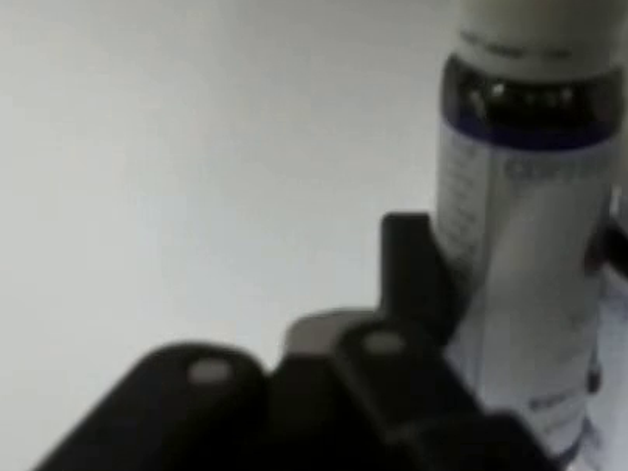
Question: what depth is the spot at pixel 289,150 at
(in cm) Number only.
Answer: 26.5

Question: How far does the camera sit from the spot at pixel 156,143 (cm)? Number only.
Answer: 27.3

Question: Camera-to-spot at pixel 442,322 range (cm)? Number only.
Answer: 14.1

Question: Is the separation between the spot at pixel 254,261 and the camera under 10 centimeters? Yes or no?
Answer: No

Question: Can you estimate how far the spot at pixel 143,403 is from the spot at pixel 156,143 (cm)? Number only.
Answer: 16.5

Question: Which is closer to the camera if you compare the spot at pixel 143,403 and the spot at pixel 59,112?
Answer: spot at pixel 143,403

